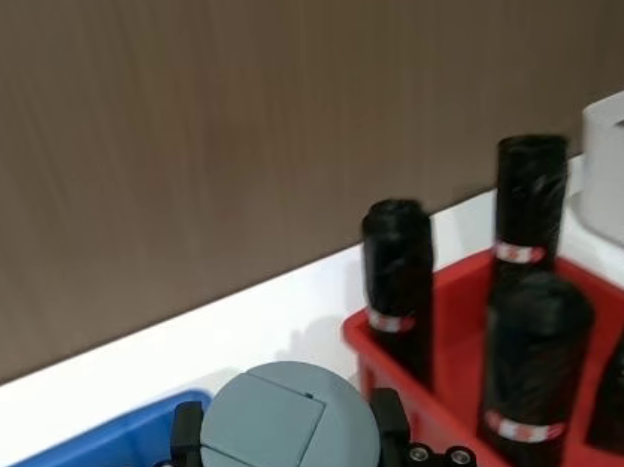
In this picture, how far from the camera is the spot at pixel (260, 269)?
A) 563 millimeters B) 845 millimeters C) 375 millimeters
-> A)
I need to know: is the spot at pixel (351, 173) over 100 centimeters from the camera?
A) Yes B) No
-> B)
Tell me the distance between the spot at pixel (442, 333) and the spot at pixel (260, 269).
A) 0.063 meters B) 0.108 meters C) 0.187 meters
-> C)
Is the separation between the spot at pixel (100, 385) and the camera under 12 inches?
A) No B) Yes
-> A)
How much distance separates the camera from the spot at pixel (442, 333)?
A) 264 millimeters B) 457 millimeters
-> B)
